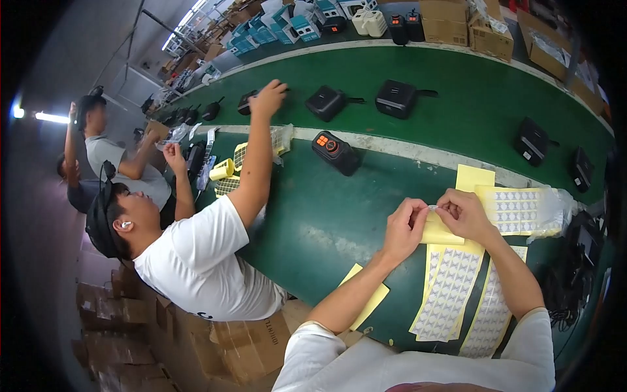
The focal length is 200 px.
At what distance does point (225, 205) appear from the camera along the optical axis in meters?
0.46

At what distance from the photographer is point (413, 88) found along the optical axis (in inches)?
15.45

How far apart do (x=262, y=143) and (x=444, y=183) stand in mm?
450

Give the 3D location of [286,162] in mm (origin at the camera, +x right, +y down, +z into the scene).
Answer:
(-78, -94, 573)

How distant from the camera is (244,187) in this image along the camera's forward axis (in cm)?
47.5

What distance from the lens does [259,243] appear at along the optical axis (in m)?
0.54

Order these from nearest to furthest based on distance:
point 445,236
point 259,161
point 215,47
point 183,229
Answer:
point 445,236
point 183,229
point 259,161
point 215,47

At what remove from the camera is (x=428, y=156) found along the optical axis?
382 mm

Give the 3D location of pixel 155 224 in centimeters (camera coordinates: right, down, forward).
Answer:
(-46.7, 8.9, 45.9)

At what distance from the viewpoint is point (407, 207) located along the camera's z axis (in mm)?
306

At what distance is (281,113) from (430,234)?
2.207 ft

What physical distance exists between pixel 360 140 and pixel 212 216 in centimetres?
40.2

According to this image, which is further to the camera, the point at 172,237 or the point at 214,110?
the point at 214,110

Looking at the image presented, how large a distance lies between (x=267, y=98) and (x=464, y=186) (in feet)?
1.83

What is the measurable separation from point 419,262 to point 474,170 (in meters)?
0.23

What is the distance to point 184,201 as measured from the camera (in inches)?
26.55

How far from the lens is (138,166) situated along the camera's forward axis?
73.7cm

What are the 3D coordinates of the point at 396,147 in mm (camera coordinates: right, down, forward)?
(192, -109, 424)

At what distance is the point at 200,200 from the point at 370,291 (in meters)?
0.74

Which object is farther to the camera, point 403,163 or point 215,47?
point 215,47

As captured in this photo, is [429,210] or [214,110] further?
[214,110]

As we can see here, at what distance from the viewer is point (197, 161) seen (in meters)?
0.83

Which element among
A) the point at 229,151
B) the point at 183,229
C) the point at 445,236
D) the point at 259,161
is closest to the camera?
the point at 445,236
